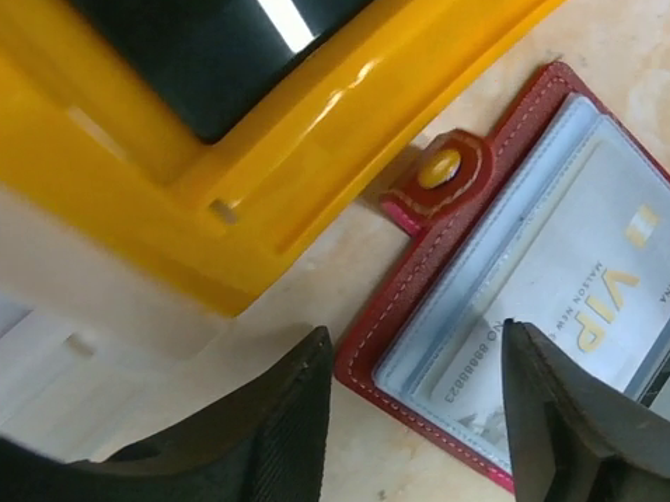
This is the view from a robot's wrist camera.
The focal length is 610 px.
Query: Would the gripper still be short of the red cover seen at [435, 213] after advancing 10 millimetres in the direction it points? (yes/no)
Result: yes
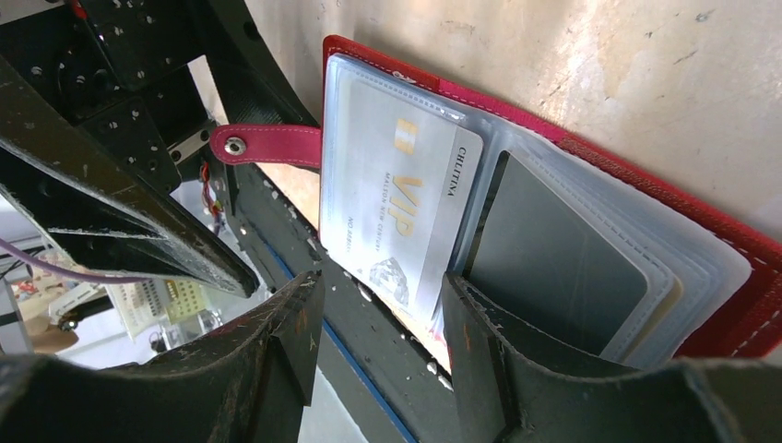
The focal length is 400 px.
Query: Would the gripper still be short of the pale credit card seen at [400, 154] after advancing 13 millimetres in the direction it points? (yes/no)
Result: yes
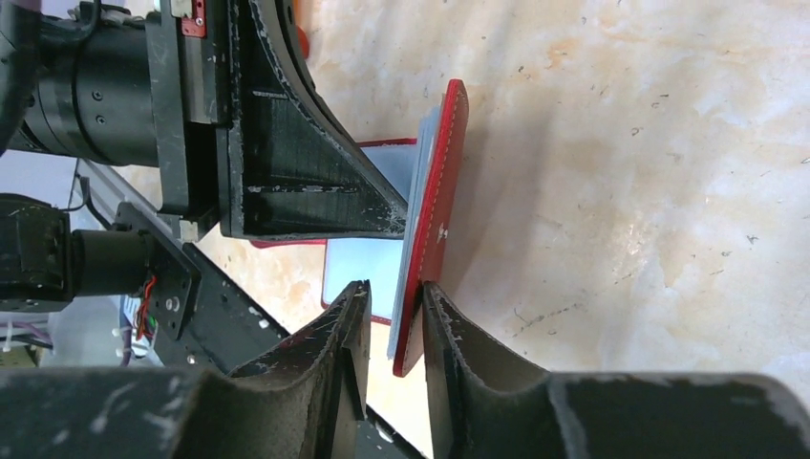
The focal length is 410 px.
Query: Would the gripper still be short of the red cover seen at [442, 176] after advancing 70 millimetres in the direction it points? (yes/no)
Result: no
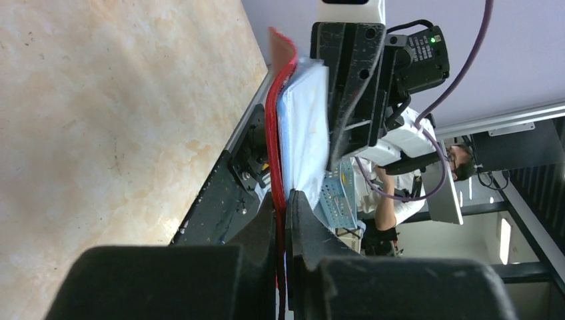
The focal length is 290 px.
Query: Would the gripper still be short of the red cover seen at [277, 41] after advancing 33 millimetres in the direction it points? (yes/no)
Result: yes
